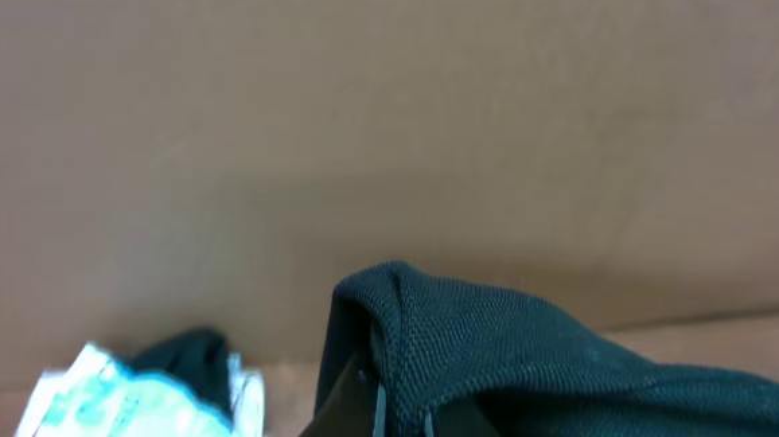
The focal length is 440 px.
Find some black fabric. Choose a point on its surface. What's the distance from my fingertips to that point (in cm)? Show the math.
Where the fingertips would meet: at (404, 350), depth: about 9.5 cm
Black fabric: at (190, 356), depth: about 49.3 cm
Ahead = object depth - fingertip depth = 49.3 - 9.5 = 39.8 cm
Right of the fingertips: about -24.7 cm
Down from the fingertips: about 14.9 cm
Straight-line distance = sqrt(ahead^2 + right^2 + down^2) = sqrt(39.8^2 + (-24.7)^2 + 14.9^2) = 49.2 cm
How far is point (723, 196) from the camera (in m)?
0.487
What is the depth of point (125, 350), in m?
0.544
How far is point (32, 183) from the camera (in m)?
0.358
